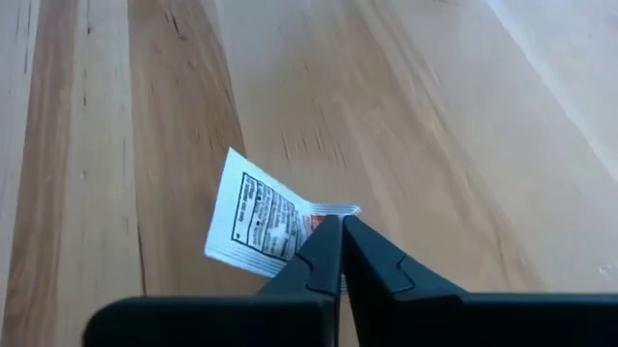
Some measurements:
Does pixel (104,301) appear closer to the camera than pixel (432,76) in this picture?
Yes
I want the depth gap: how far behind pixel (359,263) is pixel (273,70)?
Around 4.9 cm
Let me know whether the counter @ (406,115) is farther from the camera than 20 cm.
No
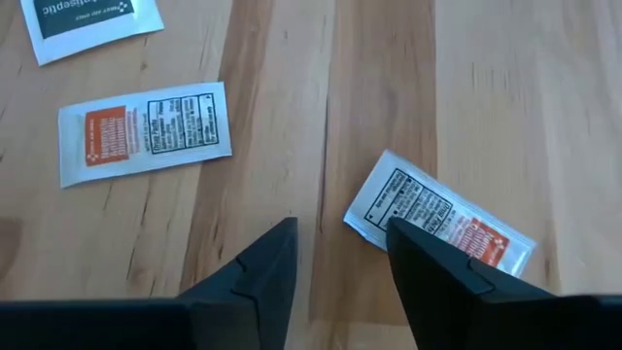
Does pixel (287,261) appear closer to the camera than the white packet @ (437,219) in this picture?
Yes
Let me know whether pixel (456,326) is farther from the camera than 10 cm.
No
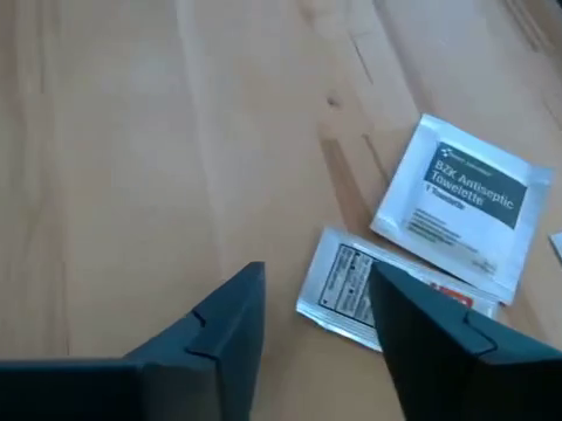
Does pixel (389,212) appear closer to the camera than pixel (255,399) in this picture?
No
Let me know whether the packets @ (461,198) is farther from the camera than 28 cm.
No
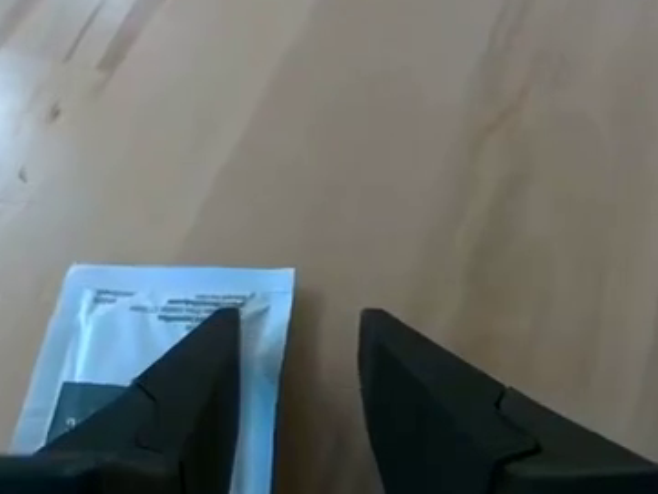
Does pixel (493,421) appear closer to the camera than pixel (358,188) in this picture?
Yes
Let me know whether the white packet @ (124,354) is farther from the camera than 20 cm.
No
